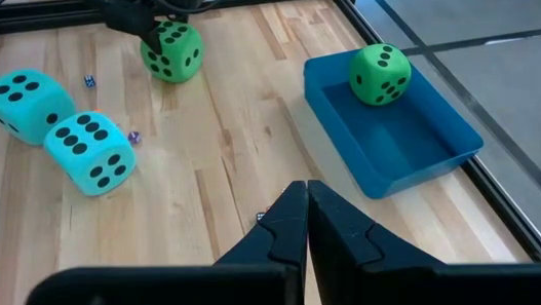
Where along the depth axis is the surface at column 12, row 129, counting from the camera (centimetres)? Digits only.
47.8

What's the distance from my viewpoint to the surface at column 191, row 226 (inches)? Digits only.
17.7

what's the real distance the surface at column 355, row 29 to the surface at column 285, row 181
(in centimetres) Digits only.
43.2

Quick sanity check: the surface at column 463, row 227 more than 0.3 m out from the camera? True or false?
True

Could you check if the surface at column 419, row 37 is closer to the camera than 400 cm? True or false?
True

